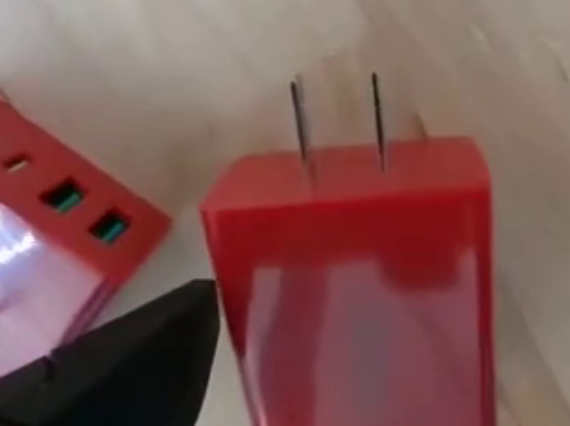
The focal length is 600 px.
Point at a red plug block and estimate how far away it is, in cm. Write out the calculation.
Position in the image: (355, 299)
Endpoints: (225, 315), (491, 300)
Span in pixels = sqrt((491 - 225)^2 + (315 - 300)^2) = 266 px
Actual span ≈ 4.3 cm
Depth = focal length * actual span / span in pixels = 600 * 4.3 / 266 = 9.7 cm
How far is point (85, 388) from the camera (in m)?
0.067
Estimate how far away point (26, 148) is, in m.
0.107
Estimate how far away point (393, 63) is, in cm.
10.8
